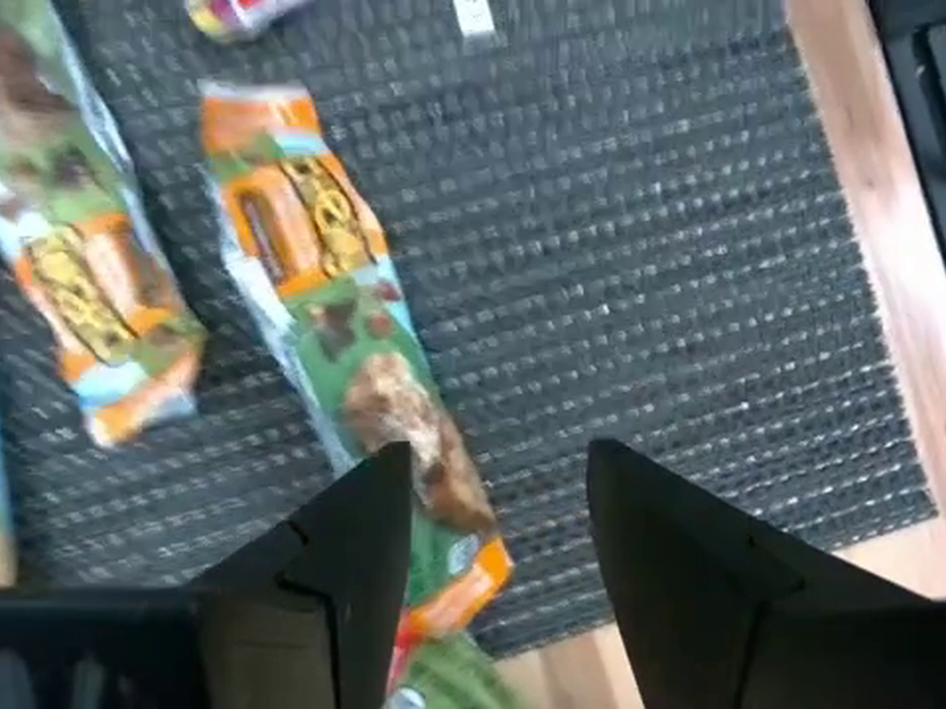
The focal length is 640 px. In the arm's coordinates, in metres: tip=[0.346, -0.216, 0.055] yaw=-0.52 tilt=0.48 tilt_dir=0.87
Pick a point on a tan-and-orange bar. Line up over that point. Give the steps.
Tan-and-orange bar: pixel (334, 296)
Where the gripper would land: (475, 464)
Error right in the image ≈ -0.033 m
Error up in the image ≈ 0.039 m
Image right, in the arm's axes = (cos(yaw), sin(yaw)) = (cos(-0.52), sin(-0.52)) = (0.868, -0.497)
Image up, in the arm's axes = (-sin(yaw), cos(yaw)) = (0.497, 0.868)
Move = error right * image right + error up * image up = -0.033 * (0.868, -0.497) + 0.039 * (0.497, 0.868) = (-0.009, 0.050) m
New position = tip + move = (0.346, -0.216) + (-0.009, 0.050) = (0.337, -0.166) m
Length of the move = sqrt((-0.009)^2 + 0.050^2) = 0.051 m
Lined up already (within 0.02 m)? 0.051 >= 0.02, so no
